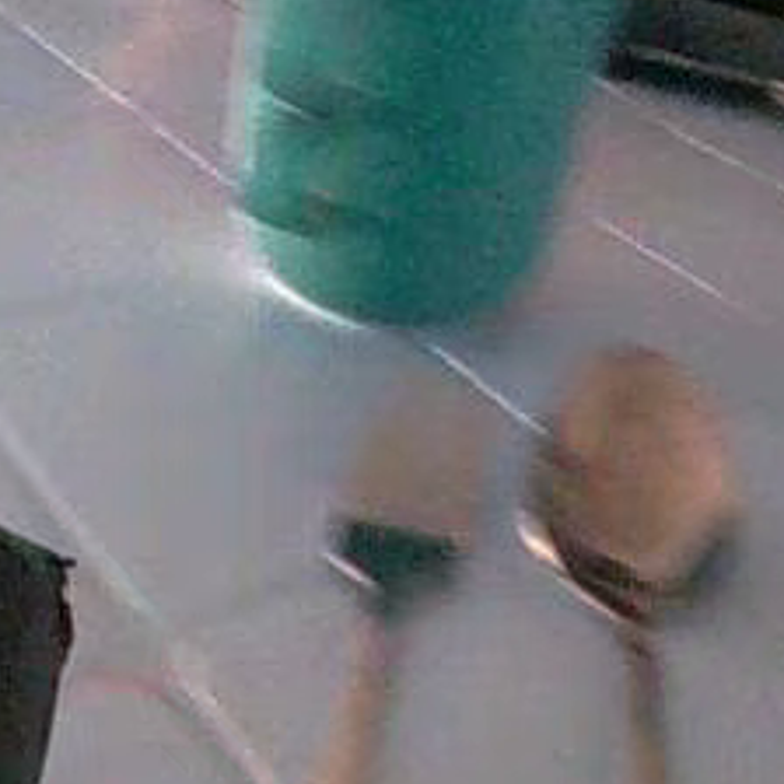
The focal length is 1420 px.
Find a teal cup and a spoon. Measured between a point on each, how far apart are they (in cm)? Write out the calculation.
Teal cup: at (435, 1), depth ≈ 27.7 cm
Spoon: at (631, 498), depth ≈ 26.9 cm
Difference in the image plane ≈ 10.5 cm
Depth difference = 27.7 - 26.9 = 0.8 cm
Straight-line distance = √(difference in the image plane² + depth difference²) = √(10.5² + 0.8²) = 10.5 cm
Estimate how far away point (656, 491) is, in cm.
27.3
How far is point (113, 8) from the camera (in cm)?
52.6
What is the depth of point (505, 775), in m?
0.21
